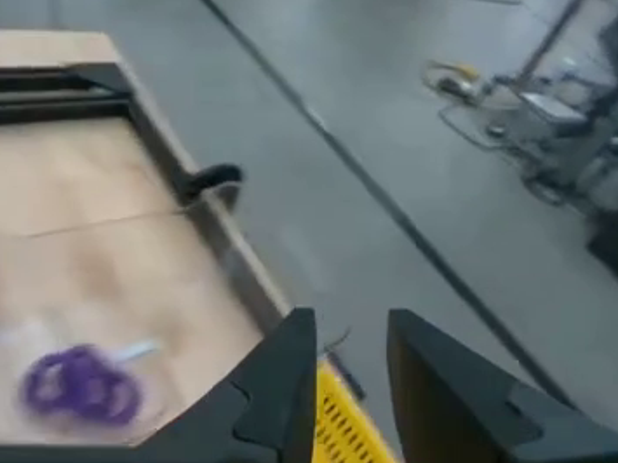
If the purple spring keychain were pushed directly away from the centre of the photo, which way would it move in the image, right or left? left
If you faced the camera, which of your ears, left or right, would be farther from the purple spring keychain? left
